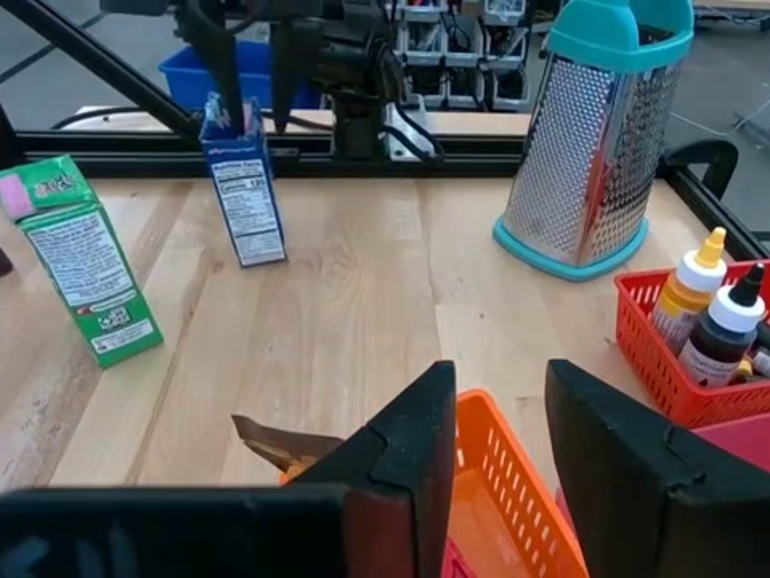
Operator: Compared with the brown packet near (x=291, y=450), does the yellow cap near (x=708, y=256) need the focus ring turned more toward minimum focus?
1. no
2. yes
Robot: 1
Operator: Which of the two gets the larger horizontal pixel coordinate, the yellow cap near (x=708, y=256) or the brown packet near (x=291, y=450)?
1. the yellow cap
2. the brown packet
Robot: 1
Operator: In pixel coordinates, is x of the yellow cap near (x=708, y=256) minus x of the brown packet near (x=291, y=450) positive or negative?
1. negative
2. positive
Robot: 2
Operator: Which way should the green box near (x=48, y=195) slide to get closer to the centre of the photo, left or right?
1. right
2. left
Robot: 1
